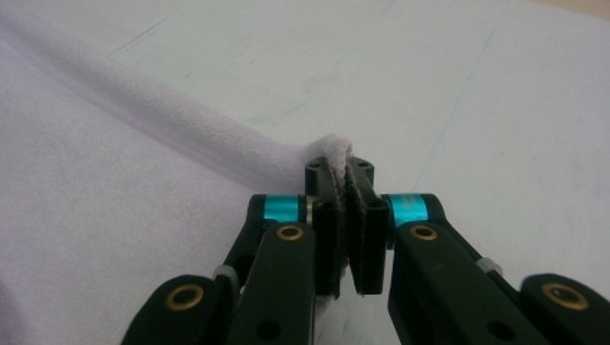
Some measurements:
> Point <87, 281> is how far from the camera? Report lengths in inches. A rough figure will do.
Estimated at 5 in.
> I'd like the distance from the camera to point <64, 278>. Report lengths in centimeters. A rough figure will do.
12 cm from the camera.
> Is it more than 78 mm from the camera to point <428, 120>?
yes
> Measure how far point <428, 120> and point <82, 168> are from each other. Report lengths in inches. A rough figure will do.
Roughly 7 in in a straight line.
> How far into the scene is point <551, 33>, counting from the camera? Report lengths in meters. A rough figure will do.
About 0.20 m.
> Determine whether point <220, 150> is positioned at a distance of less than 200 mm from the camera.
yes
